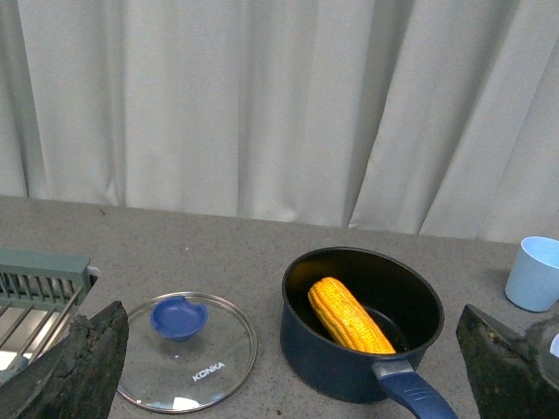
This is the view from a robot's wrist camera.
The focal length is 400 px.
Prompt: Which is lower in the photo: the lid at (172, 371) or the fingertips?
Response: The lid at (172, 371).

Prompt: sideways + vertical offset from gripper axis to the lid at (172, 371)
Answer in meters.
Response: 0.097 meters left and 0.268 meters down.

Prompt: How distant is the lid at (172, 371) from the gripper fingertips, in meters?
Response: 0.363 meters.

